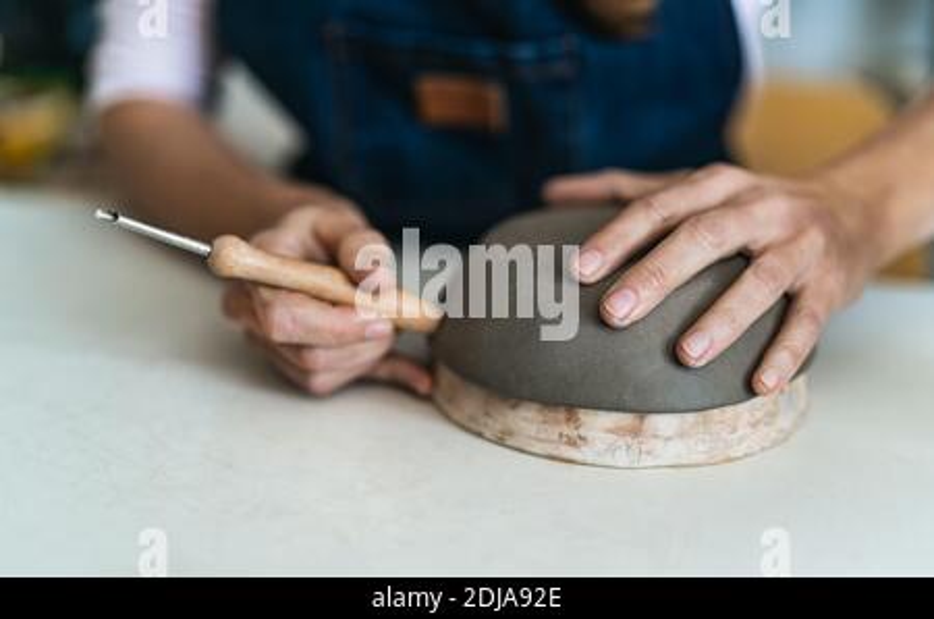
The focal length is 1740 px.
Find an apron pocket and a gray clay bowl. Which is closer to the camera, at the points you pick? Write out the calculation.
Apron pocket: at (449, 125), depth ≈ 113.5 cm
Gray clay bowl: at (602, 345), depth ≈ 81.9 cm
Compare the depths: 81.9 < 113.5
Closer: gray clay bowl
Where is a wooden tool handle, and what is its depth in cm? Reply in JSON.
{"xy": [318, 283], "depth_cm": 85.9}
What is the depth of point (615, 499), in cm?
81.0
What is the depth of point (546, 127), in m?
1.107
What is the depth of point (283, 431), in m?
0.871
